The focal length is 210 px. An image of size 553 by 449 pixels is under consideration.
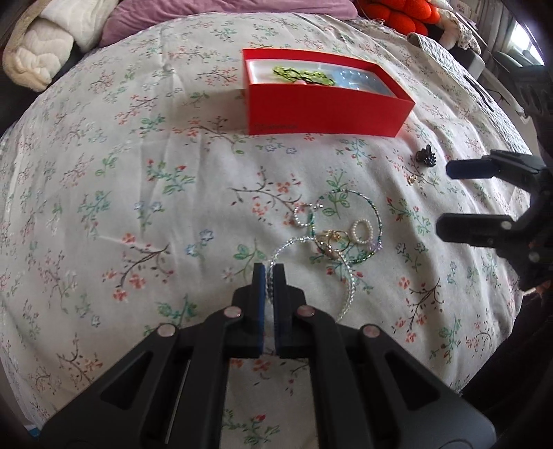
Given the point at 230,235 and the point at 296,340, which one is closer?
the point at 296,340

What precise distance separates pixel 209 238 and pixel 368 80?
246 mm

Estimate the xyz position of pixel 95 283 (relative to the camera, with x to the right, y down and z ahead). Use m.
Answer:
(-0.131, 0.050, 0.117)

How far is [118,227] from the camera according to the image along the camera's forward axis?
13.9cm

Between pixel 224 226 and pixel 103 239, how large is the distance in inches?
4.04

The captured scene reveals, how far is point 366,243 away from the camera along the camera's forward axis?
0.499ft

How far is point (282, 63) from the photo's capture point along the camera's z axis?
19.2 cm

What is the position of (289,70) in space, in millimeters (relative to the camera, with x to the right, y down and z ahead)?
(23, -156, 187)

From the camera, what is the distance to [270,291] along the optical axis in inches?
4.52

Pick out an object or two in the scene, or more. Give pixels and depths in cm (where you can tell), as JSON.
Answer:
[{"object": "clear beaded bracelet", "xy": [349, 293]}, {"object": "floral bedsheet", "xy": [138, 207], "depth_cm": 14.7}]

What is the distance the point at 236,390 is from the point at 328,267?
10.4 centimetres

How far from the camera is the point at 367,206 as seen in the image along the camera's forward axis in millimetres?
165

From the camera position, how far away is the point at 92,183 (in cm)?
15.5

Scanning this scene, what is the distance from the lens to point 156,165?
16.6 centimetres

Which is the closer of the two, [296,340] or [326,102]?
[296,340]

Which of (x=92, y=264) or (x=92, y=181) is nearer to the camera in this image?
(x=92, y=264)

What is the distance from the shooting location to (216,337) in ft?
0.214

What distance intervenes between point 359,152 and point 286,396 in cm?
21.2
